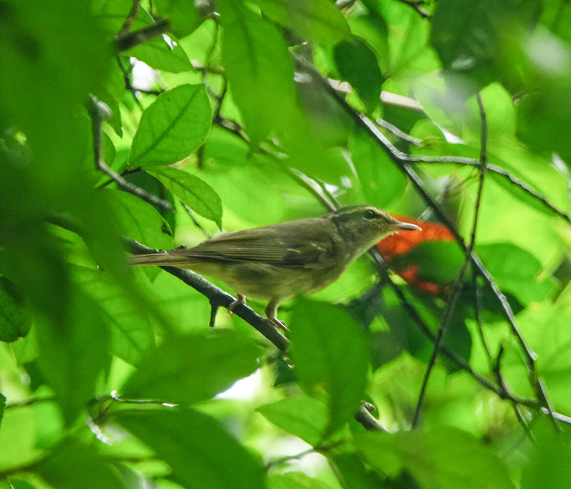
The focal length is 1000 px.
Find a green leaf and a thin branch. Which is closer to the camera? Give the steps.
Green leaf: at (330, 356), depth ≈ 32.4 cm
Thin branch: at (444, 219), depth ≈ 54.0 cm
Compare the depths: 32.4 < 54.0
Closer: green leaf
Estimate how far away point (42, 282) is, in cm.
26.7
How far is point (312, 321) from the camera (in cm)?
32.0
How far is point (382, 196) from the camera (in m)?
0.508
